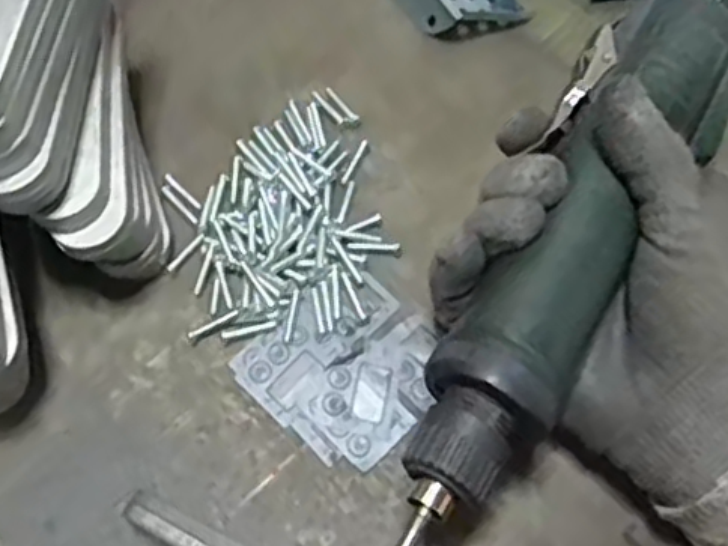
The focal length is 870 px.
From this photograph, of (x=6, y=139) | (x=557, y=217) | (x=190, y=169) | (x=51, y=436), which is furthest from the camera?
(x=190, y=169)

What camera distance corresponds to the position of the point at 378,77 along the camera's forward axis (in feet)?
1.29

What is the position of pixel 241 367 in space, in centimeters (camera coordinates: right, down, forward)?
(-4.9, 3.7, 34.3)

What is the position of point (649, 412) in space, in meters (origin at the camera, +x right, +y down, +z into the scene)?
(0.091, 0.045, 0.290)

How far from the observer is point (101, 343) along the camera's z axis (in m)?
0.35

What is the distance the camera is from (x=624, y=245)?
292 mm

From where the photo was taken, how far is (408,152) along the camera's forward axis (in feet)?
1.26

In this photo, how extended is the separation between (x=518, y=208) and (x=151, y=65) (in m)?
0.20

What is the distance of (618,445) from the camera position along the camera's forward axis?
0.30 meters

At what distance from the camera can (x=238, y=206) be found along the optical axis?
0.36 meters

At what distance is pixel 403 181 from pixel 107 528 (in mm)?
185

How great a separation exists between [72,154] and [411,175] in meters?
0.15

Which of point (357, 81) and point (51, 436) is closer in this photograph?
point (51, 436)

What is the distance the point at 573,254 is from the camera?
0.28 meters

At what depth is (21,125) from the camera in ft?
0.86

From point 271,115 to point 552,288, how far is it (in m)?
0.17

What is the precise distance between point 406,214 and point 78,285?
0.14 metres

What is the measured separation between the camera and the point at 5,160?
264mm

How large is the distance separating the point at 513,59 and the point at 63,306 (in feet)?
0.75

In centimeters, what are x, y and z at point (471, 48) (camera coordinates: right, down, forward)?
(4.8, -10.4, 40.3)

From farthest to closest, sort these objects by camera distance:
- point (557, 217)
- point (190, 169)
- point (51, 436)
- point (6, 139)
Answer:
1. point (190, 169)
2. point (51, 436)
3. point (557, 217)
4. point (6, 139)

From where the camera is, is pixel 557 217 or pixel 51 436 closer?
pixel 557 217
